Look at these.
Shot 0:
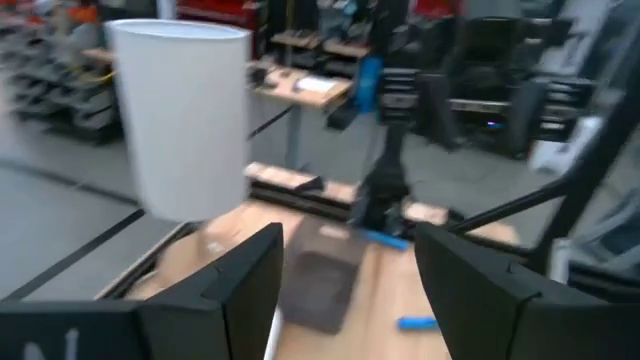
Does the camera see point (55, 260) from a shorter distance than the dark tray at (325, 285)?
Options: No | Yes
No
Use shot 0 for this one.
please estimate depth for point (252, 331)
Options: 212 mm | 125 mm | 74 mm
74 mm
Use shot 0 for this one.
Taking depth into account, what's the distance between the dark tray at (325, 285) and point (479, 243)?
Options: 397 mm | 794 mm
397 mm
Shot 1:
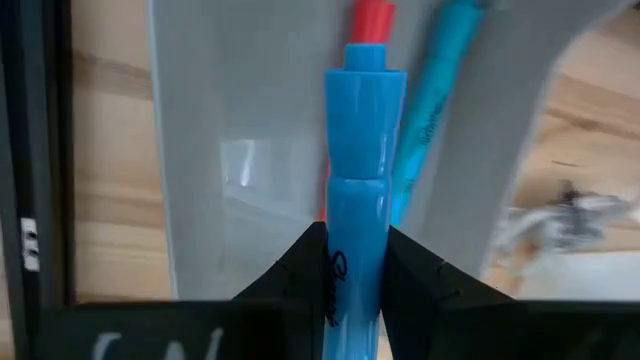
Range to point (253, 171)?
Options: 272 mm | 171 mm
171 mm
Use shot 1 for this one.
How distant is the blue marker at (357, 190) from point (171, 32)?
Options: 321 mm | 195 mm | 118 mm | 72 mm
118 mm
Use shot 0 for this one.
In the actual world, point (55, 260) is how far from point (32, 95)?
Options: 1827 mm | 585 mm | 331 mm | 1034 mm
1827 mm
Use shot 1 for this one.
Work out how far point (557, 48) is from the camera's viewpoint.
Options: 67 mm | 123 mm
123 mm
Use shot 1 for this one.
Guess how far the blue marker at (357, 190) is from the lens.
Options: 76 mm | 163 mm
76 mm
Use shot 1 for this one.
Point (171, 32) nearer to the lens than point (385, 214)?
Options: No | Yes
No
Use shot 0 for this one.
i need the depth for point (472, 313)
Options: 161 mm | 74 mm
74 mm
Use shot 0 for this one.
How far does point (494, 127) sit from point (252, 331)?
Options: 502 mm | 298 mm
298 mm
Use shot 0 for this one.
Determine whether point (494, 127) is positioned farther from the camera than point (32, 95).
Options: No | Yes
No
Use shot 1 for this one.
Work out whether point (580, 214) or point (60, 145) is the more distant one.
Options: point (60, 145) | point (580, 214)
point (580, 214)
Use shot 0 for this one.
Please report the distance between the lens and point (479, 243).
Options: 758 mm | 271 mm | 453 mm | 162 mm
758 mm
